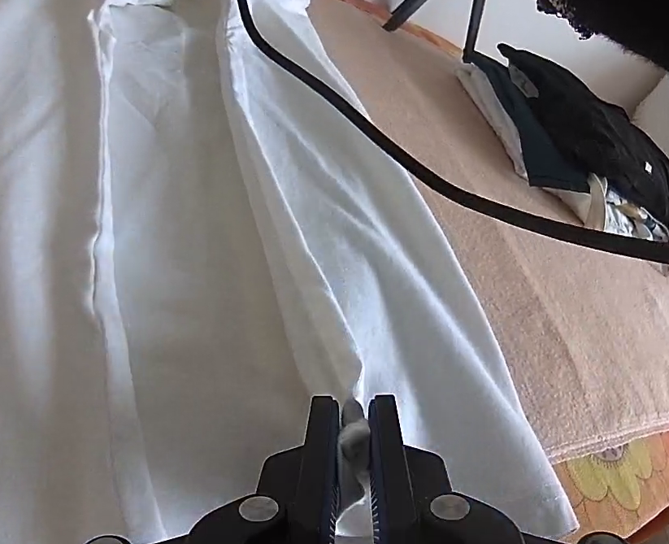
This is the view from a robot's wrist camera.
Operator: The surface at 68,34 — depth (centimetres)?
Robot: 22.0 cm
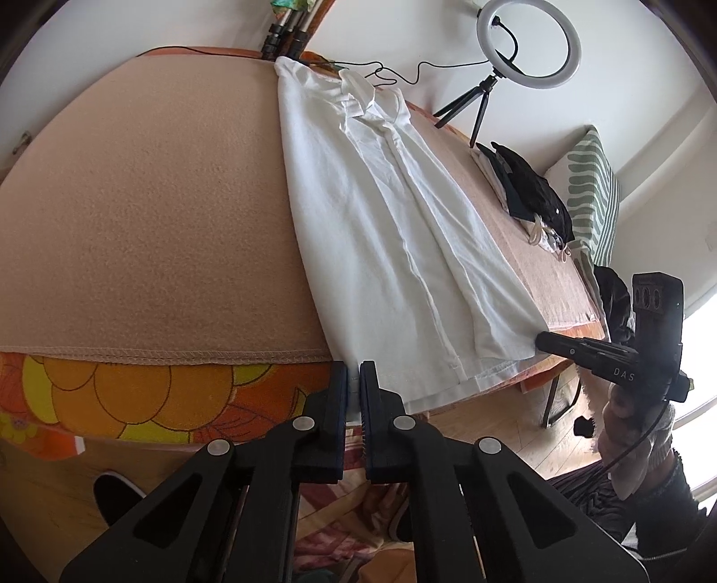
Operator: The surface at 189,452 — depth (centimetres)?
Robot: 9.3 cm
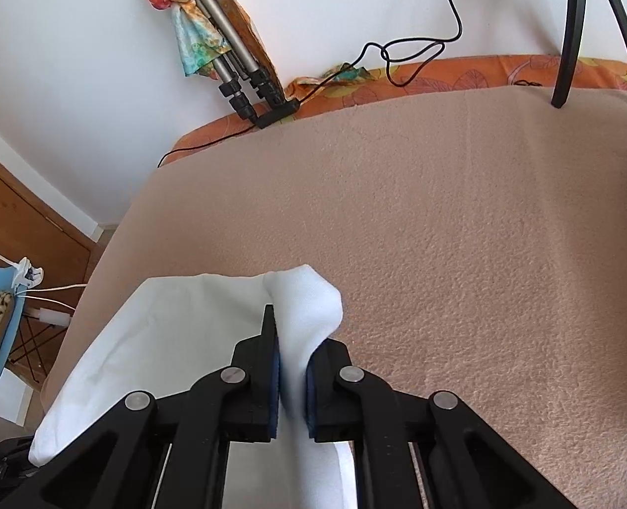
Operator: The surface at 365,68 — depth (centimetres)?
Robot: 35.4 cm
